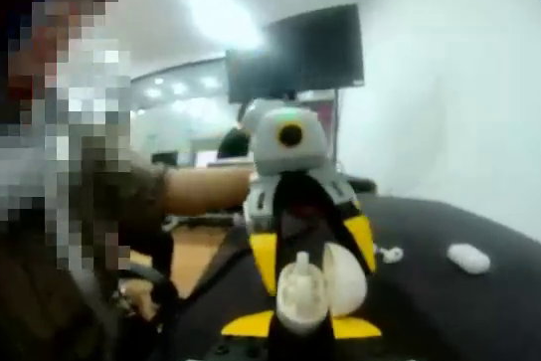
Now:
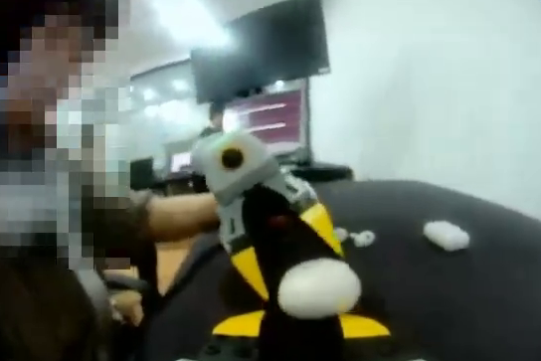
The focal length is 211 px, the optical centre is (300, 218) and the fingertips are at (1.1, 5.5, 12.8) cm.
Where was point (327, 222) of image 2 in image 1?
[366, 229]
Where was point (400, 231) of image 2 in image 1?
[425, 251]
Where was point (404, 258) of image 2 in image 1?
[429, 277]
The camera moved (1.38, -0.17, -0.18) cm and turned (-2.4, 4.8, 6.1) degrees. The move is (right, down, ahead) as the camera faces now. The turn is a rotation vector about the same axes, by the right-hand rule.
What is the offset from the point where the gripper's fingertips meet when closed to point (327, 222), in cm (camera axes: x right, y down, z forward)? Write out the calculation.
Same point in image 1: (366, 229)
Lens distortion: too large to triangulate
Depth by eye ≈ 15.3 cm
Right of the camera = (x - centre x) × depth / focal length = (327 - 300) × 15.3 / 211 = 2.0 cm
Down from the camera = (y - centre y) × depth / focal length = (222 - 218) × 15.3 / 211 = 0.3 cm
Offset = (right, down, depth) - fingertips = (2.0, 0.3, 15.3) - (1.1, 5.5, 12.8) = (0.9, -5.2, 2.5) cm
Would closing now pinch that exact spot? no
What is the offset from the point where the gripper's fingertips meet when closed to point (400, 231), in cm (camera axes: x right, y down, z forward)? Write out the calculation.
Same point in image 1: (425, 251)
Lens distortion: too large to triangulate
Depth by eye ≈ 26.0 cm
Right of the camera ≈ 13.3 cm
Down from the camera ≈ 1.7 cm
Offset = (right, down, depth) - fingertips = (13.3, 1.7, 26.0) - (1.1, 5.5, 12.8) = (12.2, -3.8, 13.2) cm
Would closing now pinch that exact spot? no
